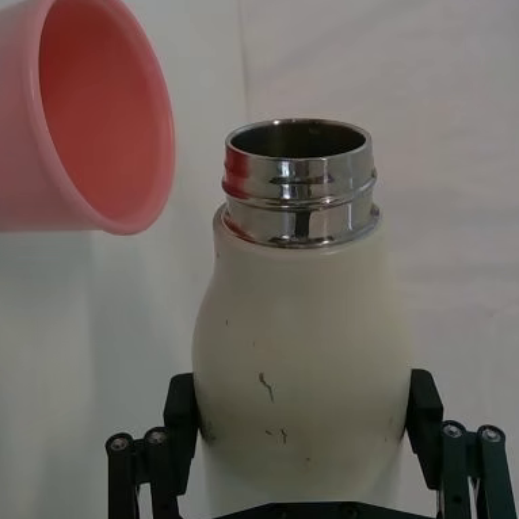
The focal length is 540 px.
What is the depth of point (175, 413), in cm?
15.3
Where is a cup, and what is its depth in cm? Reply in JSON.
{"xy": [33, 121], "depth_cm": 11.1}
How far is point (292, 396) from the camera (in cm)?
13.8
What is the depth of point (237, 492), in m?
0.153
